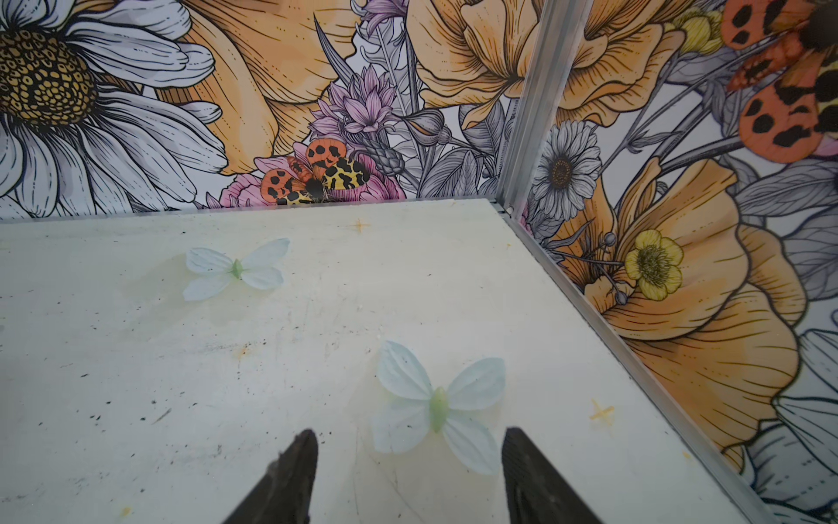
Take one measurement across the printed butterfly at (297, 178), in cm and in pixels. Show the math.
Real size ≈ 13.2 cm
Opposite edges: (261, 194), (348, 158)
Apparent size = √((348 - 261)² + (194 - 158)²) = 94 px
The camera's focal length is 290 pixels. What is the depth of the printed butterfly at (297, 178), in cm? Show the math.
Distance from the camera = focal length × real size / apparent size = 290 × 13.2 / 94 = 40.7 cm
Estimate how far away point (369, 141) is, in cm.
40.6
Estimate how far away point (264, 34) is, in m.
0.31
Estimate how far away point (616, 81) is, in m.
0.31
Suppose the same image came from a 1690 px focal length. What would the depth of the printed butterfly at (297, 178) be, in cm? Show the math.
Distance from the camera = focal length × real size / apparent size = 1690 × 13.2 / 94 = 237.3 cm
